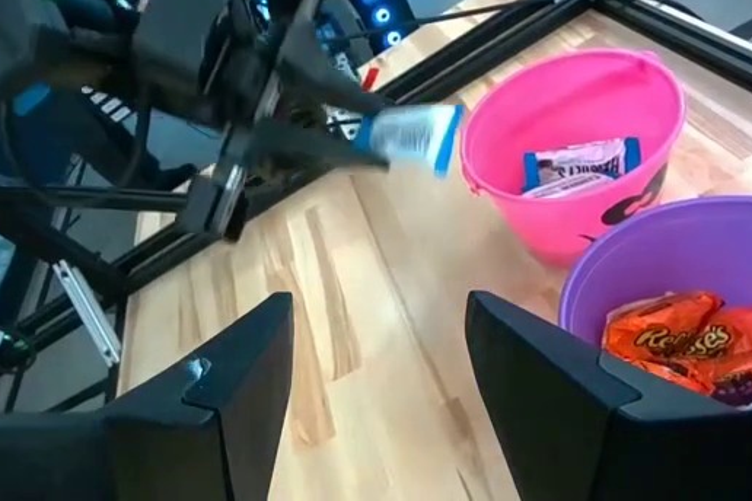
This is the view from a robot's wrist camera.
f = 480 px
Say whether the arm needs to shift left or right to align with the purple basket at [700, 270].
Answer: Right
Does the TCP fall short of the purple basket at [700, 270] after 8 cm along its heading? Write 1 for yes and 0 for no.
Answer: 1
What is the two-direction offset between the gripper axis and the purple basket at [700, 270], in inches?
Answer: Right: 7.9 in, then down: 2.4 in
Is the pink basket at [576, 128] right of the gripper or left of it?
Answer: Right
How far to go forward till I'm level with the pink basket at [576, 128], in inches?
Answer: Around 12.6 in
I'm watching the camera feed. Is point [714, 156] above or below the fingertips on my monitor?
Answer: Above
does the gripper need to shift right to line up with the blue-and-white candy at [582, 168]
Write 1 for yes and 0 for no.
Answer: 1
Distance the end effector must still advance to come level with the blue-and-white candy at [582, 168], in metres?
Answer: Around 0.297 m
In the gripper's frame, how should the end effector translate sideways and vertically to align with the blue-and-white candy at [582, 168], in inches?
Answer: Right: 7.4 in, then down: 1.2 in
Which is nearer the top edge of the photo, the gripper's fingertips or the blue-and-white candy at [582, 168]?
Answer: The blue-and-white candy at [582, 168]
